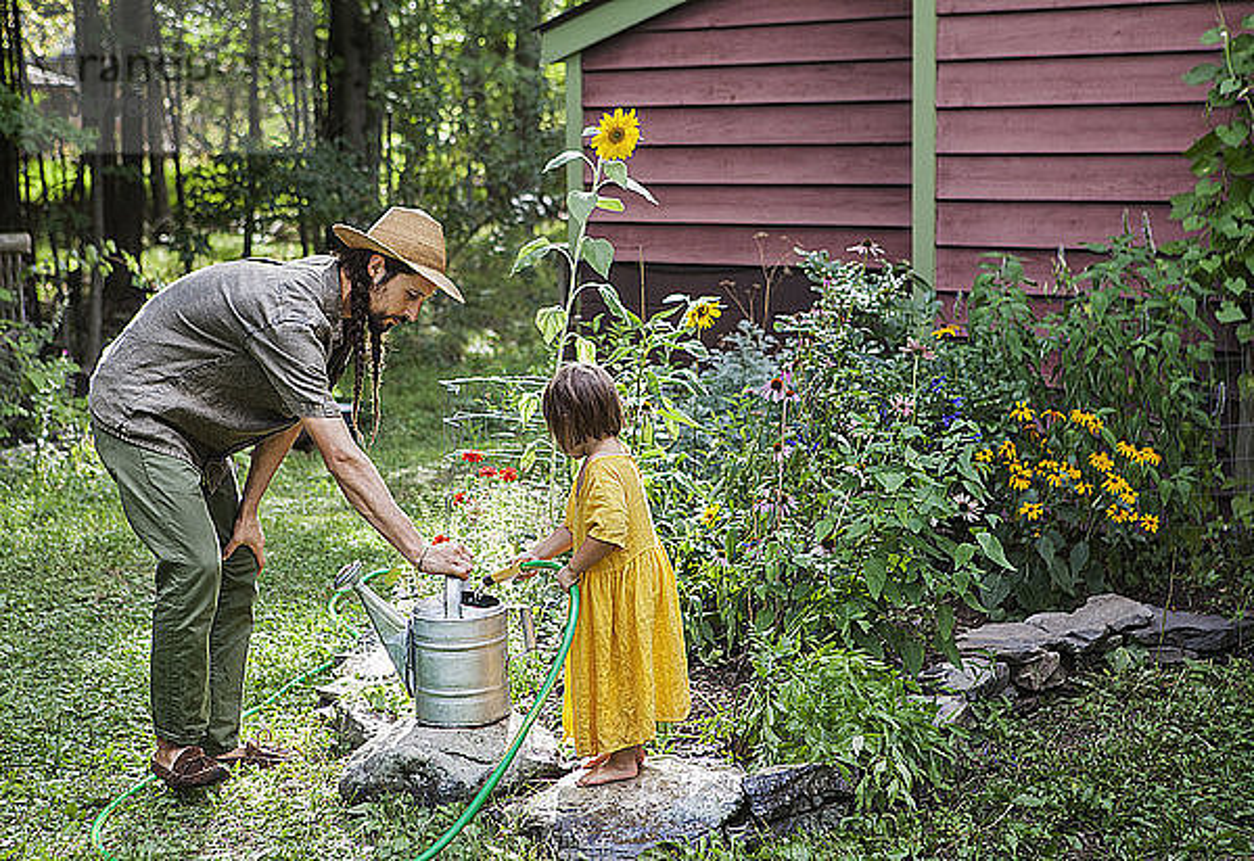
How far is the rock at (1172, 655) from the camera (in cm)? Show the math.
Endpoints: (1148, 655), (1198, 655)
True span: about 16.4 cm
Span in the image = 1198 - 1148 = 50 px
Focal length: about 1350 px
Depth = focal length * true span / span in the image = 1350 * 16.4 / 50 = 442.8 cm
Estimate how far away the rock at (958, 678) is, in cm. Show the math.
Endpoints: (918, 677), (1009, 677)
True span: about 27.1 cm
Span in the image = 1009 - 918 = 91 px
Depth = focal length * true span / span in the image = 1350 * 27.1 / 91 = 402.0 cm
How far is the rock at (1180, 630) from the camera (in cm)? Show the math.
Endpoints: (1135, 630), (1238, 640)
True span: about 34.4 cm
Span in the image = sqrt((1238 - 1135)^2 + (640 - 630)^2) = 103 px
Depth = focal length * true span / span in the image = 1350 * 34.4 / 103 = 450.9 cm
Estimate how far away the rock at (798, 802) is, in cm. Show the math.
Endpoints: (744, 806), (851, 784)
True span: about 27.3 cm
Span in the image = sqrt((851 - 744)^2 + (806 - 784)^2) = 109 px
Depth = focal length * true span / span in the image = 1350 * 27.3 / 109 = 338.1 cm
